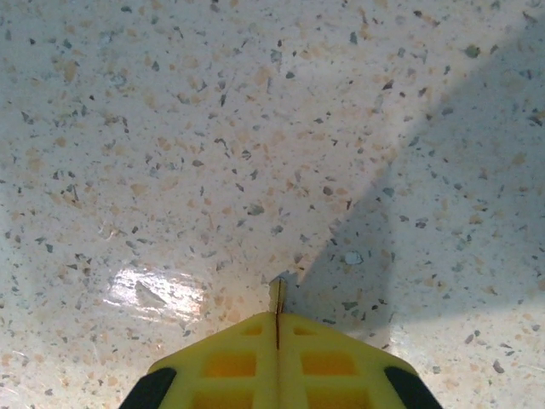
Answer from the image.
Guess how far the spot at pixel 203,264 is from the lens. It's about 9.6cm away.
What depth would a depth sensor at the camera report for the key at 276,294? The key at 276,294 sits about 9.5cm away.
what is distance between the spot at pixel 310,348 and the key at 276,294 About 2.5cm.
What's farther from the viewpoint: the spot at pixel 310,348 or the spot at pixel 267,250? the spot at pixel 267,250
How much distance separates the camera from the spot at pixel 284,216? The depth is 9.3cm.
